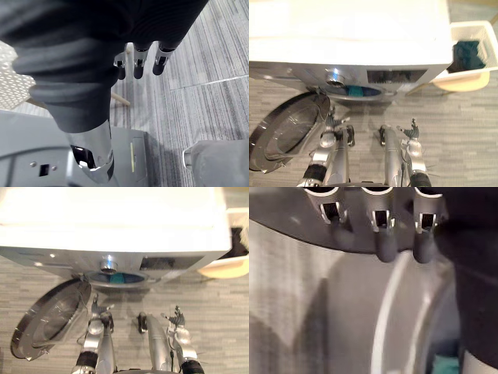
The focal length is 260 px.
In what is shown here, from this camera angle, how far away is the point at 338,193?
139mm

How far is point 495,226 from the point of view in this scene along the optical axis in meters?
0.064

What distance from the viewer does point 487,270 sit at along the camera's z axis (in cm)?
7.0

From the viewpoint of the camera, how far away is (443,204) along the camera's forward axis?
9.2 centimetres

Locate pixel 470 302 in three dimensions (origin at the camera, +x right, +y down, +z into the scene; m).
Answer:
(0.032, 0.007, 0.083)

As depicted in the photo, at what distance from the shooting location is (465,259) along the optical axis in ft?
0.241

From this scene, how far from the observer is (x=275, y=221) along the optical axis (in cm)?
21.8

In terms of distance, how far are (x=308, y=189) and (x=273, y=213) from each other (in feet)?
0.301

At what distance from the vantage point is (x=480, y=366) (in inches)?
3.86

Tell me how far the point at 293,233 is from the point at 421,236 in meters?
0.127

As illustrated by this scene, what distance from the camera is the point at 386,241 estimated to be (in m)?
0.147

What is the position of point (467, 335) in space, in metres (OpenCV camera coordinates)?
(0.036, 0.022, 0.097)

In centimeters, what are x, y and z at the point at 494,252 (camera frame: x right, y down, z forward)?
(3.2, -0.8, 6.6)

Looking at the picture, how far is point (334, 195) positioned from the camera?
0.138 meters
